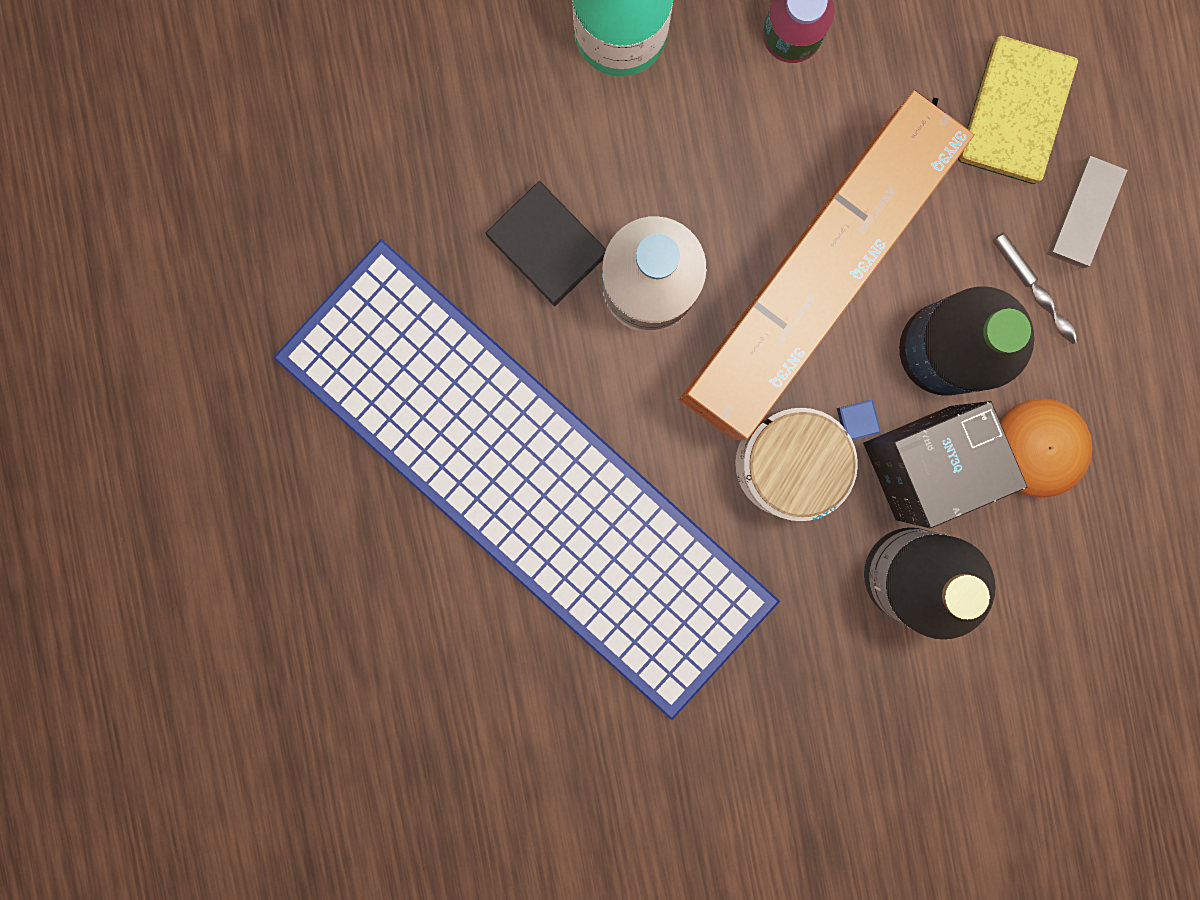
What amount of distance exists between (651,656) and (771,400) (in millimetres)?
284

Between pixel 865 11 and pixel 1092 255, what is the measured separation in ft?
0.88

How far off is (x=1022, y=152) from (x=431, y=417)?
517 millimetres

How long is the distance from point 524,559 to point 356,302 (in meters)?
0.25

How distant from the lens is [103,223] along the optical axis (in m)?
1.95

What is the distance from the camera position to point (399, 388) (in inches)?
76.18

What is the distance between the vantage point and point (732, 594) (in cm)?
193.5

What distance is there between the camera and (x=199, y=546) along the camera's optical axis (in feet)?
6.40

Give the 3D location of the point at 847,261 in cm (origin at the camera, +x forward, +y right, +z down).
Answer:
(175.6, 18.0, -13.7)

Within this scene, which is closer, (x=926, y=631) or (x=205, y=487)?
(x=926, y=631)

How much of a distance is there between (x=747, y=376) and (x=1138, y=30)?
477mm

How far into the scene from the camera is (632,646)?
193.8 cm

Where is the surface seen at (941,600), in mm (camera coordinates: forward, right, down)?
(1678, 238, 105)

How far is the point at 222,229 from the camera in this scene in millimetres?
1952

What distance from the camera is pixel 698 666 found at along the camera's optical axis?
1938 mm

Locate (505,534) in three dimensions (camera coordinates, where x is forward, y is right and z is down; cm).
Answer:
(193.5, -7.6, 6.8)

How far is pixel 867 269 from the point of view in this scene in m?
1.76

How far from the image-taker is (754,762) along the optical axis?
1952 millimetres

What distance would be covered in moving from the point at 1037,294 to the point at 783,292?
0.29 meters
